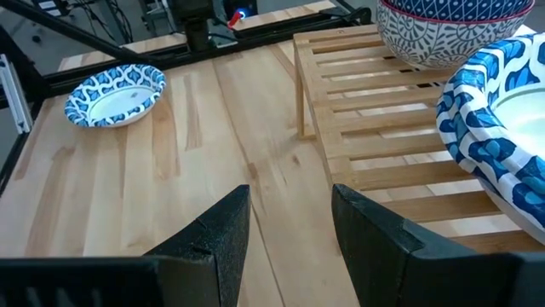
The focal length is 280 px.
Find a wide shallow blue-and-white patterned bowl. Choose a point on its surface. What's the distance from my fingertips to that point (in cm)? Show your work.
Where the fingertips would meet: at (301, 201), depth ≈ 10.9 cm
Wide shallow blue-and-white patterned bowl: at (116, 96), depth ≈ 60.2 cm
Ahead = object depth - fingertip depth = 60.2 - 10.9 = 49.3 cm
Right of the fingertips ≈ -35.5 cm
Down from the fingertips ≈ -14.3 cm
Distance = √(ahead² + right² + down²) = √(49.3² + (-35.5)² + (-14.3)²) = 62.4 cm
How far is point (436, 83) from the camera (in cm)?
25.2
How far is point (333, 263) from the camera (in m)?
0.320
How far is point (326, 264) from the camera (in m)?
0.320
